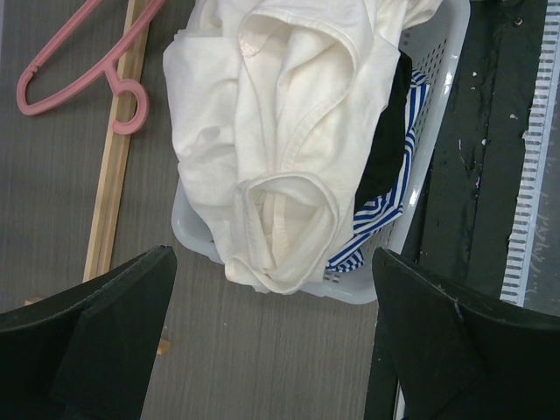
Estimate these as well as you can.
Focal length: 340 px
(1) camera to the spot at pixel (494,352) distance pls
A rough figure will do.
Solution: approx. 0.07m
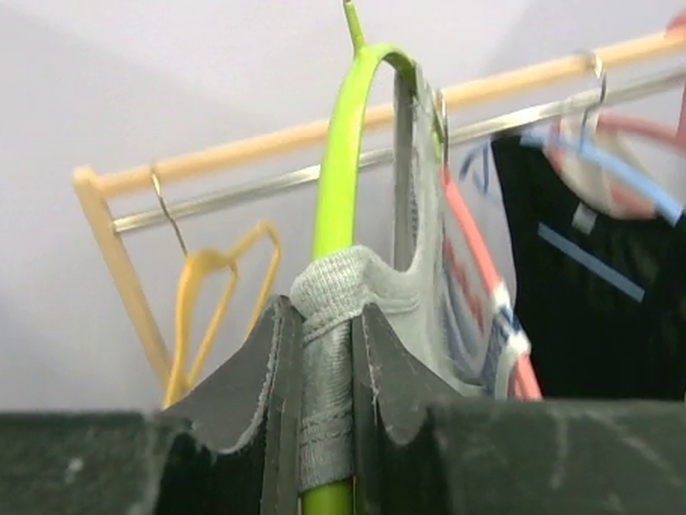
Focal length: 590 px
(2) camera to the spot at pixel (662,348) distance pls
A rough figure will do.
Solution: approx. 0.50m
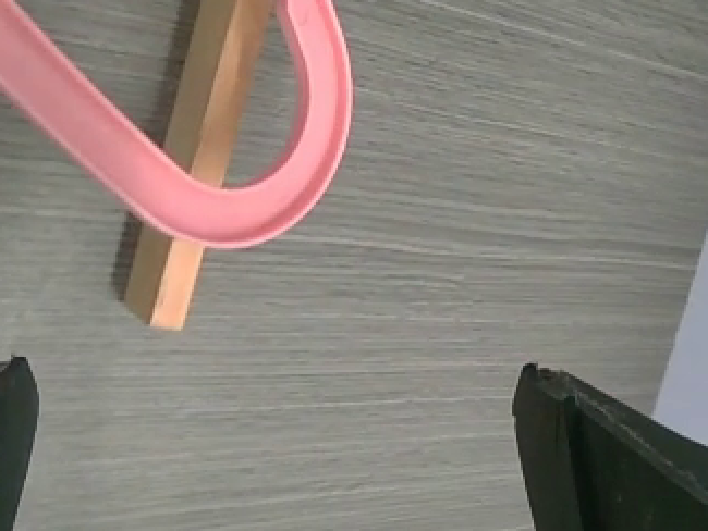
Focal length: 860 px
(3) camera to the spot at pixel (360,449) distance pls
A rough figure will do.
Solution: approx. 0.35m
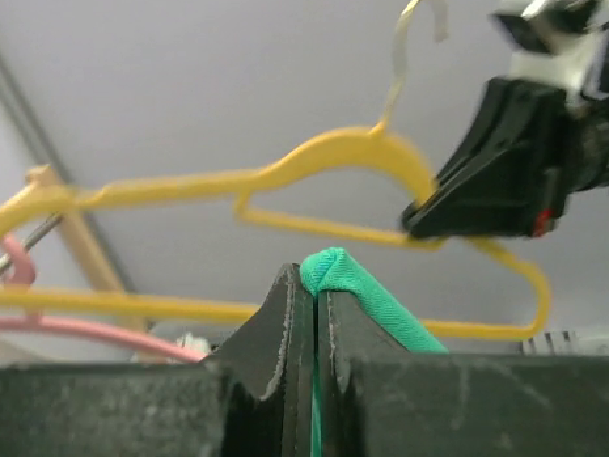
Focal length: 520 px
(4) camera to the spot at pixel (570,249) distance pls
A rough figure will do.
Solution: approx. 0.78m
